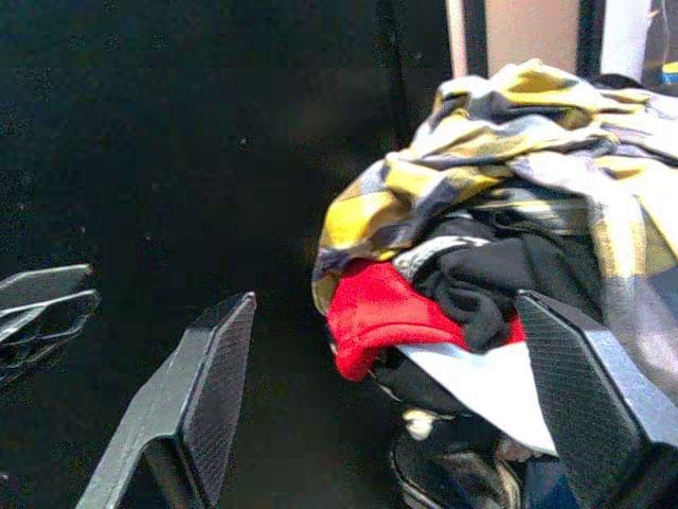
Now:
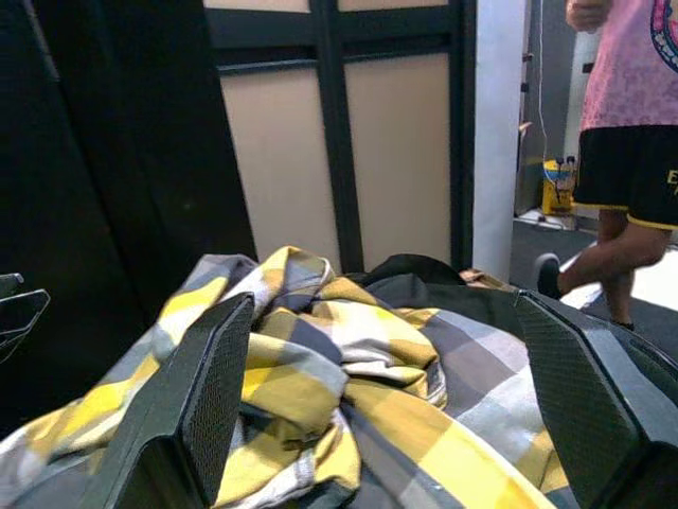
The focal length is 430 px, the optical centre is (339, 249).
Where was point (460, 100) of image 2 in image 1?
out of view
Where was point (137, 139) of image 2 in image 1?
[395, 16]
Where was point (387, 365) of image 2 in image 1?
[624, 114]
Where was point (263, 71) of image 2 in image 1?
out of view
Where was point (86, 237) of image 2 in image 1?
[364, 88]
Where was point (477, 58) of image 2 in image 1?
out of view
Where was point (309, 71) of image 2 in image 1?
out of view
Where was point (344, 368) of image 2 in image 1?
[600, 117]
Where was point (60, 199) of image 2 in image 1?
[353, 59]
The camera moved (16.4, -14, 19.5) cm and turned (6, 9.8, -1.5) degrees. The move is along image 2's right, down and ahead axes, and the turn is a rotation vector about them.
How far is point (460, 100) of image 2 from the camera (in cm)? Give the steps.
In image 1: out of view, so can't triangulate
Estimated depth ≈ 102.2 cm
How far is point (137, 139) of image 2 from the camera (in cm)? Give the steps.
In image 1: (395, 16)
Lens distortion: small
Without the rotation = (395, 16) rotated by (-6, -9.8, 1.5) degrees = (325, 74)
Parallax in x = 325 - 137 = 188 px
Pixels from centre = 325 - 339 = -14 px
Depth = (focal length * move right - pixels from centre * move ahead) / parallax = (430 * 16.4 - (-14) * 19.5) / 188 = (7052 - (-273)) / 188 = 7325 / 188 = 39.0 cm
